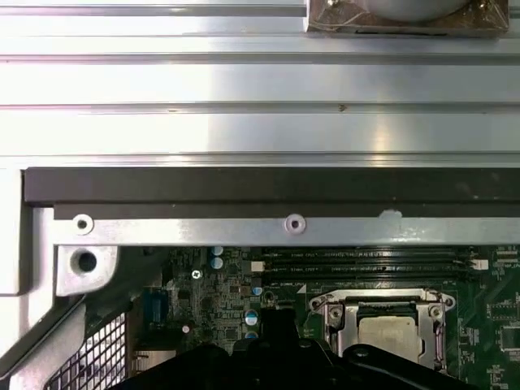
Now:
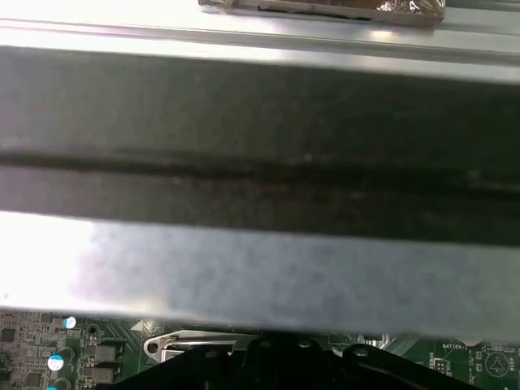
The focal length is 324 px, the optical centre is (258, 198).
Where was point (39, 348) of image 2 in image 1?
[231, 312]
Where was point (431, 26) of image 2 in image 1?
[495, 37]
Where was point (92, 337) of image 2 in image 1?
[269, 300]
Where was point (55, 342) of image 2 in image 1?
[242, 306]
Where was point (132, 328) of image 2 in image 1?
[298, 292]
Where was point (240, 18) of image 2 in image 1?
[341, 40]
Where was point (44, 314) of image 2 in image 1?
[231, 286]
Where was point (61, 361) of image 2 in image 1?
[255, 318]
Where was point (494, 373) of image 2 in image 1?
out of view
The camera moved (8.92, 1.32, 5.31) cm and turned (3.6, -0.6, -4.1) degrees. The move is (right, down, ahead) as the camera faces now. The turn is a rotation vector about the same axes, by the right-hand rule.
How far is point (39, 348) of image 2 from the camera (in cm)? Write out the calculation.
Same point in image 1: (231, 312)
Lens distortion: small
Without the rotation = (231, 312) rotated by (-3.6, 0.6, 4.1) degrees = (225, 333)
Shift in x = 225 - 39 = 186 px
Pixels from centre = 225 - 258 = -33 px
Depth = (focal length * move right - pixels from centre * move ahead) / shift = (324 * 8.92 - (-33) * 5.31) / 186 = (2890.08 - (-175.23)) / 186 = 3065.31 / 186 = 16.5 cm
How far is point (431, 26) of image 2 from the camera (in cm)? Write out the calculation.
Same point in image 1: (495, 37)
Lens distortion: small
Without the rotation = (495, 37) rotated by (-3.6, 0.6, 4.1) degrees = (504, 77)
Shift in x = 504 - 431 = 73 px
Pixels from centre = 504 - 258 = 246 px
Depth = (focal length * move right - pixels from centre * move ahead) / shift = (324 * 8.92 - 246 * 5.31) / 73 = (2890.08 - 1306.26) / 73 = 1583.82 / 73 = 21.7 cm
